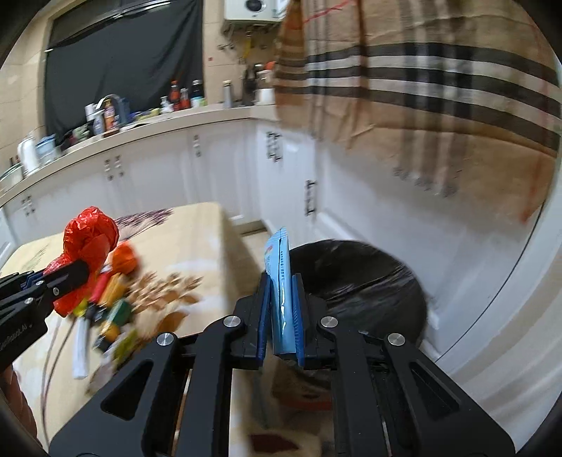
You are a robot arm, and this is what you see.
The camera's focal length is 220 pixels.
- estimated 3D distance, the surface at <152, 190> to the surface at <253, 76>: 97.4 cm
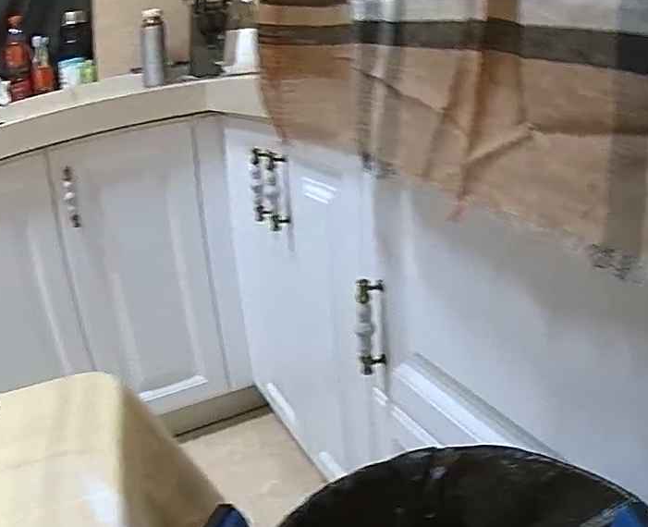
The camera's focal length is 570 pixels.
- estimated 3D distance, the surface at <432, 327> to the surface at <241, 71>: 91.2 cm
